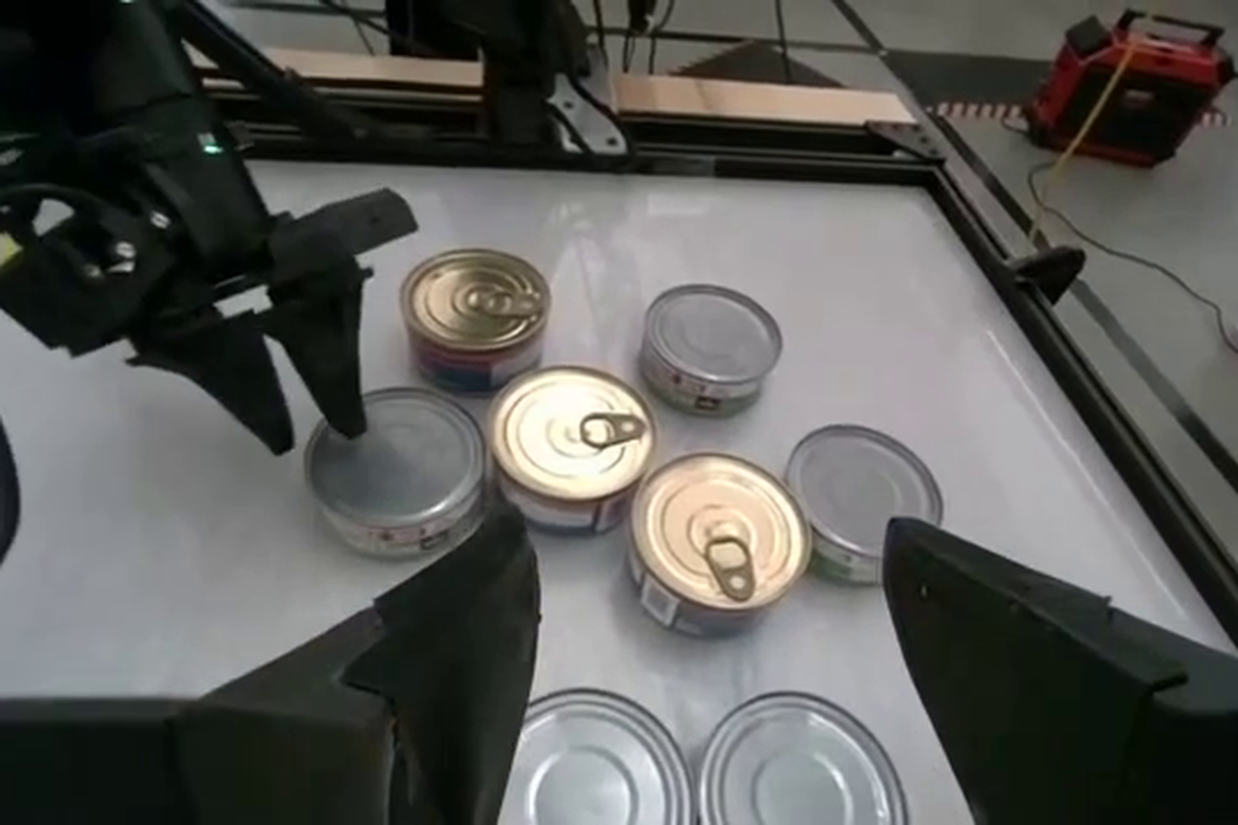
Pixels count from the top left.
Before the grasp: does the silver-lidded tin near (x=714, y=335) fit within a 50 mm grip aperture?
[A] No [B] Yes
-> A
Grasp planning: width of the gold-lidded tin near (x=718, y=528)?
[A] 366 mm [B] 176 mm [C] 84 mm [D] 41 mm
-> C
How wide should I open the fingers to get around the grey-lidded tin near (x=393, y=477)?
[A] 126 mm [B] 82 mm
-> B
Which object lies further away from the lens, the silver-lidded tin near (x=714, y=335) or the gold-lidded tin near (x=718, y=528)?
[A] the silver-lidded tin [B] the gold-lidded tin
-> A
Give me the direct distance from the silver-lidded tin near (x=714, y=335) to the grey-lidded tin near (x=393, y=477).
[A] 118 mm [B] 204 mm
-> B
